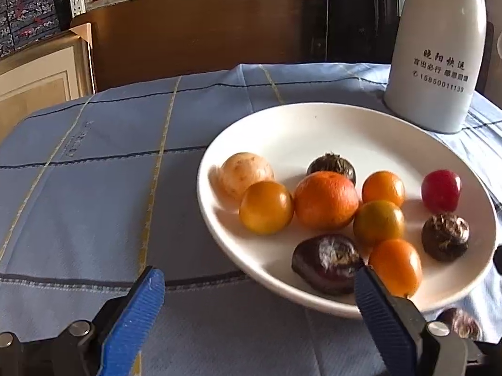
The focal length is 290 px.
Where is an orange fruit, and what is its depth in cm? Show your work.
Position in the image: (327, 200)
Edge pixels: (294, 200), (359, 200)
Size in pixels = 359 - 294 = 65 px
Actual size ~ 4.5 cm
Depth = focal length * actual size / size in pixels = 290 * 4.5 / 65 = 20.1 cm
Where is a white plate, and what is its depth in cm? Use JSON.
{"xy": [292, 134], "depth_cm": 30.4}
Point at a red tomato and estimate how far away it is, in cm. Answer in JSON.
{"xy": [442, 185], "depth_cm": 20.7}
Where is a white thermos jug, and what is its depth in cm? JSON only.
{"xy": [437, 56], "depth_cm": 29.7}
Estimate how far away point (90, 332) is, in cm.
6.7
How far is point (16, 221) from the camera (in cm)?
22.0
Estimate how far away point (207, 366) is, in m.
0.146
